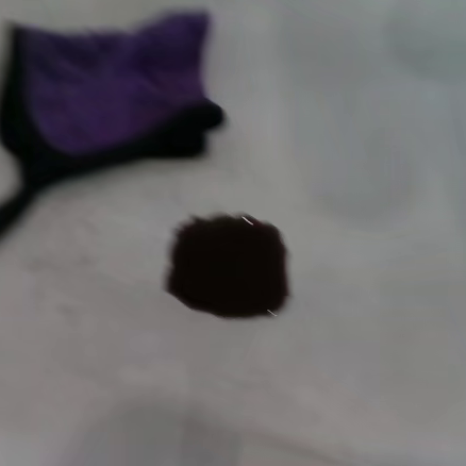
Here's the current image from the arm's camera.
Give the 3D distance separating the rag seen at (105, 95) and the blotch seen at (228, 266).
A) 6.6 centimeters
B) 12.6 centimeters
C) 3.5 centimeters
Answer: B)
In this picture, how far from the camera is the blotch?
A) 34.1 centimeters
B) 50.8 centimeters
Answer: A)
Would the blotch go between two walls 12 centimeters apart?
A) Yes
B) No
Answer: A)
